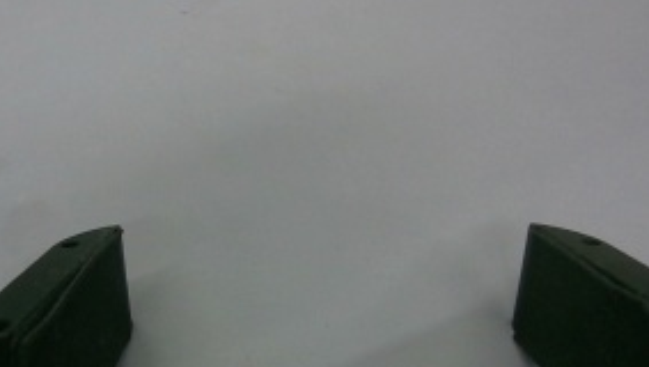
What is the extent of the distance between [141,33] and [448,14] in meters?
0.123

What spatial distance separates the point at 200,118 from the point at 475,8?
123 millimetres

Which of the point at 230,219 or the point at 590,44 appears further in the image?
the point at 590,44

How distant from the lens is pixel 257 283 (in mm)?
142

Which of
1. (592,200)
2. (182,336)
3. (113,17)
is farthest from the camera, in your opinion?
(113,17)

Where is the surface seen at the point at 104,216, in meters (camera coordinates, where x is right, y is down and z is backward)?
(-0.069, 0.010, -0.150)

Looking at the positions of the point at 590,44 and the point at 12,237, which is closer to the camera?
the point at 12,237

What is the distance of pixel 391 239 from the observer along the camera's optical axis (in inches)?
6.01

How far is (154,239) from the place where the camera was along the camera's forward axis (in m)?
0.147

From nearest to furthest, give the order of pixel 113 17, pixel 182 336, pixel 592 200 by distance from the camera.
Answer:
pixel 182 336 → pixel 592 200 → pixel 113 17

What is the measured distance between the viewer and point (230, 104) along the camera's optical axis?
0.581 feet

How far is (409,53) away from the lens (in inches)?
7.75

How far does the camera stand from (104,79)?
17.9 cm

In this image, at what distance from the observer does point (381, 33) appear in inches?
7.96

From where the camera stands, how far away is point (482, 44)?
20.3 cm

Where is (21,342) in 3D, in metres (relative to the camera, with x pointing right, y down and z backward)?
(-0.041, 0.021, -0.063)

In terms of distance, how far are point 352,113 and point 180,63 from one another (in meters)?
0.067

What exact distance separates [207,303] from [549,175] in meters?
0.117

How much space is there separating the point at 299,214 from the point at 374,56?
7.5 centimetres

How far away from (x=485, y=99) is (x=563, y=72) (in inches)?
1.39

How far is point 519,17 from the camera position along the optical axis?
21.3cm

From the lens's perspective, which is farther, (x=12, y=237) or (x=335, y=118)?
(x=335, y=118)

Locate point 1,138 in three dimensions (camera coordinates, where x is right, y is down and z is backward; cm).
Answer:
(-11.0, -1.5, -16.2)
